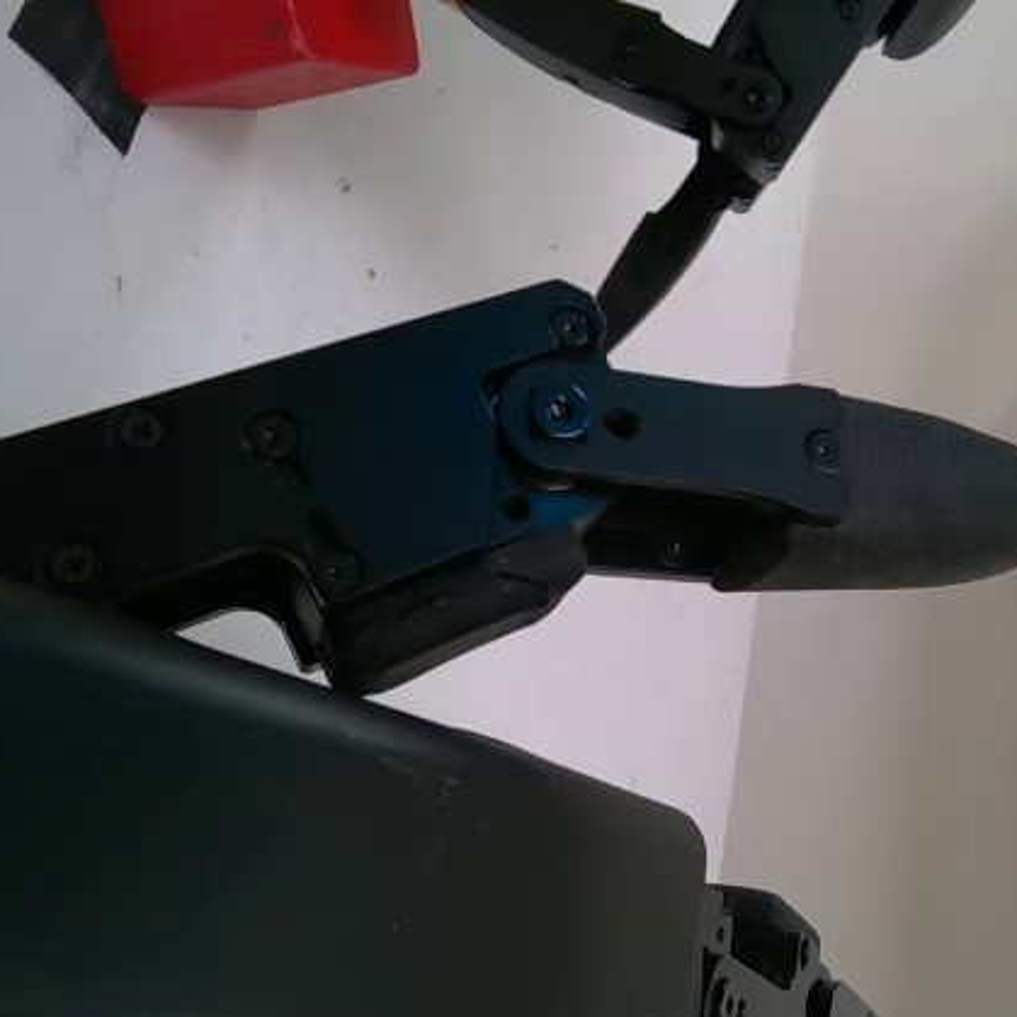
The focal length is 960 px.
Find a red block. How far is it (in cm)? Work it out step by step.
Position in the image: (214, 54)
Edge pixels: (112, 54), (416, 54)
Size in the image = 416 - 112 = 304 px
Physical size: about 6.4 cm
Depth = focal length * physical size / size in the image = 960 * 6.4 / 304 = 20.2 cm
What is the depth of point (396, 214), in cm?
30.3
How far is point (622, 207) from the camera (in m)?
0.487
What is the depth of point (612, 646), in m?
0.494
